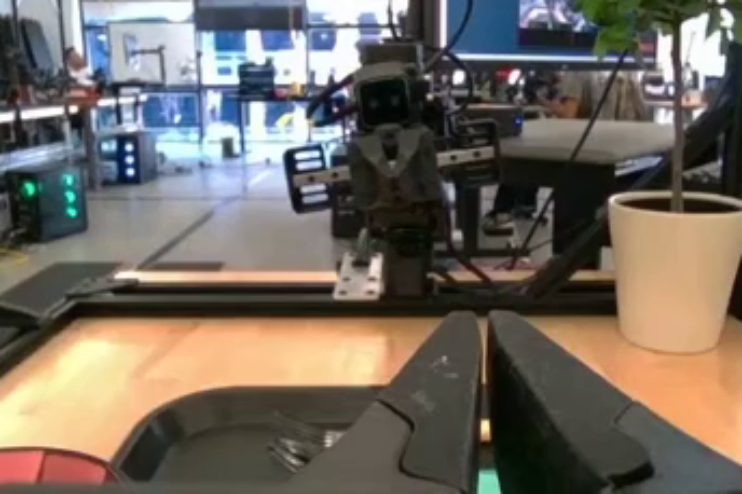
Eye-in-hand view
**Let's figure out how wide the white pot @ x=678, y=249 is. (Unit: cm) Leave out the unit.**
10.9

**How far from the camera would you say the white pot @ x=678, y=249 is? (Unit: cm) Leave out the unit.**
63.2

